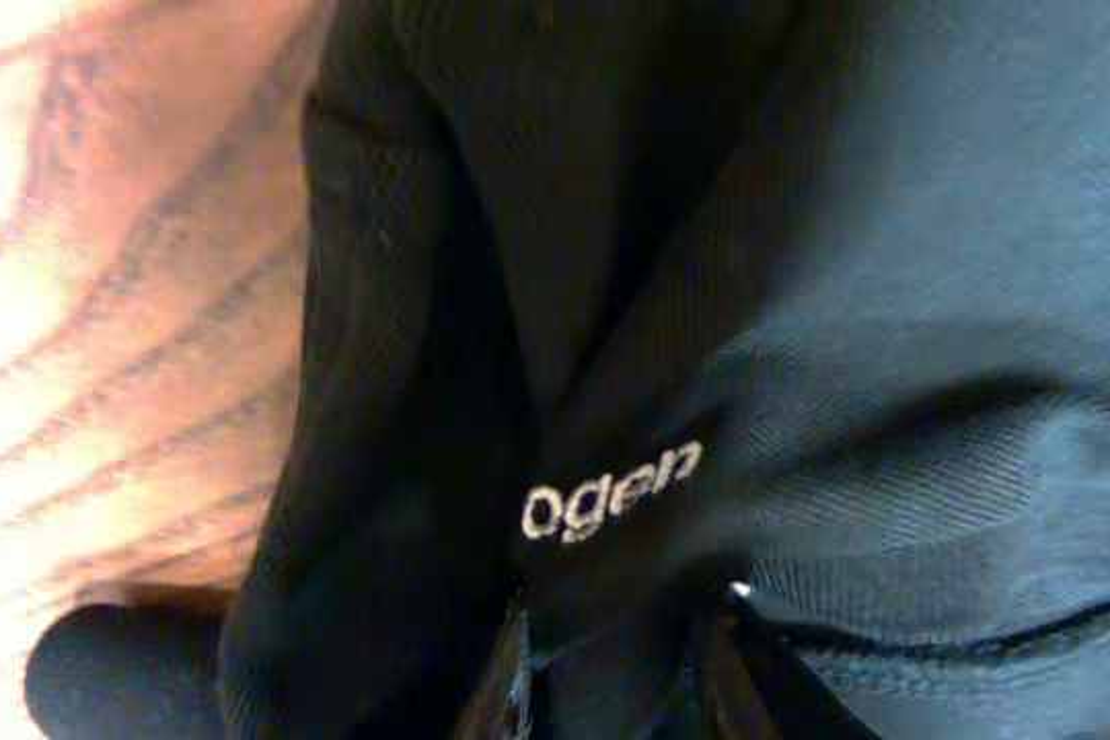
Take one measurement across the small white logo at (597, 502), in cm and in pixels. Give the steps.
Physical size ≈ 2.2 cm
Edge pixels: (523, 524), (689, 476)
Size in pixels = √((689 − 523)² + (524 − 476)²) = 173 px
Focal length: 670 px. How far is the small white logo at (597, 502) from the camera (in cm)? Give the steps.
Depth = focal length × physical size ÷ size in pixels = 670 × 2.2 ÷ 173 = 8.5 cm
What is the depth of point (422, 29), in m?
0.069
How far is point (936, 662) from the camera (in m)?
0.107
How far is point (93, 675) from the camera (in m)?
0.104
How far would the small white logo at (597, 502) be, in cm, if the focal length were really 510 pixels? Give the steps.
Depth = focal length × physical size ÷ size in pixels = 510 × 2.2 ÷ 173 = 6.5 cm
